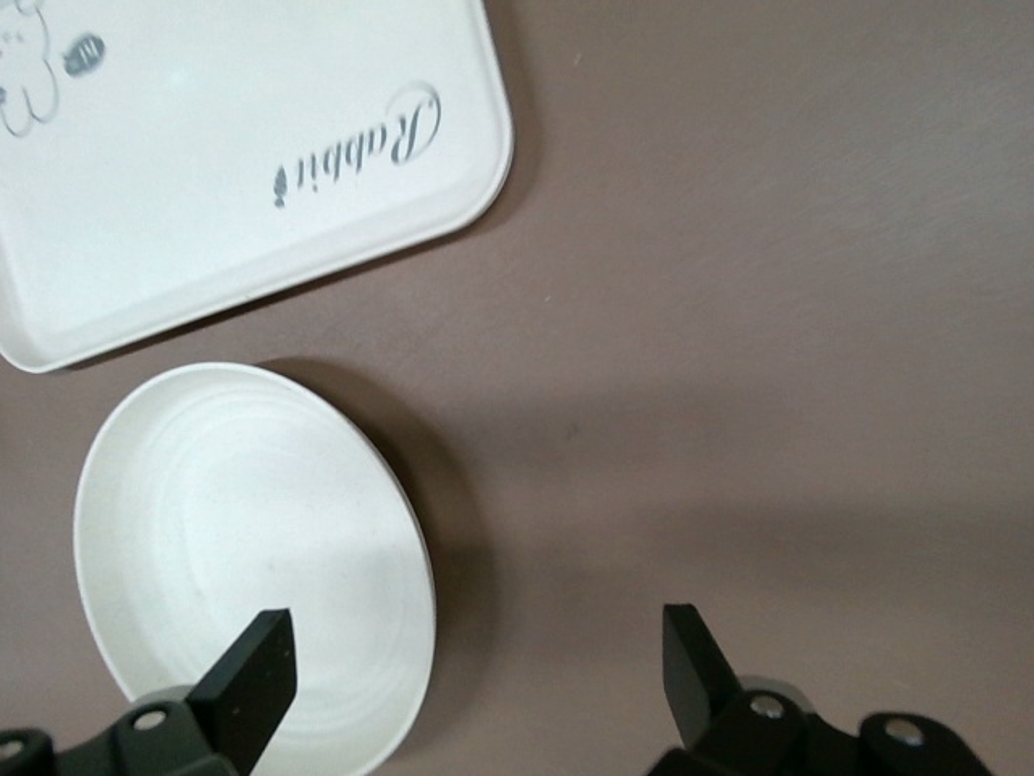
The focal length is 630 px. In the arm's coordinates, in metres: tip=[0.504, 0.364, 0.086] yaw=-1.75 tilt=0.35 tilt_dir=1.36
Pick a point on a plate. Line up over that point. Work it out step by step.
Plate: at (235, 500)
Going straight down, the gripper lands at: (568, 520)
Offset right in the picture ≈ -0.163 m
Offset up in the picture ≈ -0.006 m (measured in the arm's xy plane; from this camera angle, the point appears above the landing spot)
Picture right, in the arm's axes = (cos(yaw), sin(yaw)) = (cos(-1.75), sin(-1.75)) = (-0.178, -0.984)
Picture up, in the arm's axes = (-sin(yaw), cos(yaw)) = (0.984, -0.178)
Move = offset right × picture right + offset up × picture up = -0.163 × (-0.178, -0.984) + (-0.006) × (0.984, -0.178) = (0.023, 0.161) m
New position = tip + move = (0.504, 0.364) + (0.023, 0.161) = (0.527, 0.525) m
Distance to move = √(0.023² + 0.161²) = 0.163 m
Lined up already (within 0.02 m)? 0.163 ≥ 0.02, so no
